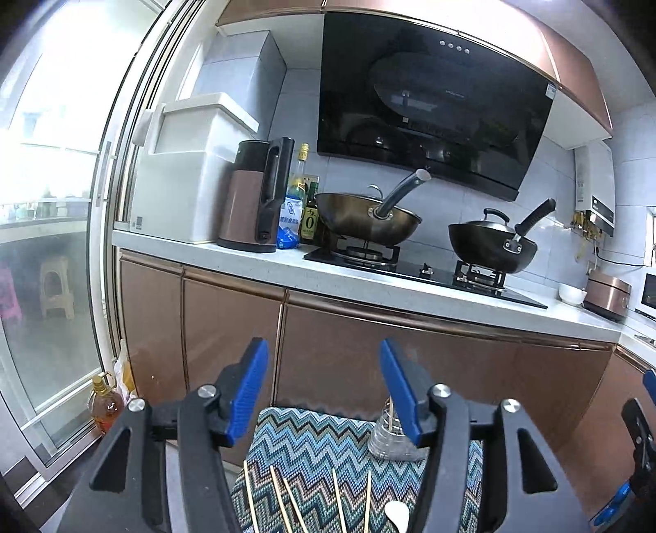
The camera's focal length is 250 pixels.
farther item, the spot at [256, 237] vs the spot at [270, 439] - the spot at [256, 237]
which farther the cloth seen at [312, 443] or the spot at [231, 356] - the spot at [231, 356]
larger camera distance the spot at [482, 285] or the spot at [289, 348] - the spot at [482, 285]
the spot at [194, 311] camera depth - 21.3 inches
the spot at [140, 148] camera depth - 25.8 inches
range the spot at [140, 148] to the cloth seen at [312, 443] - 42.2 inches
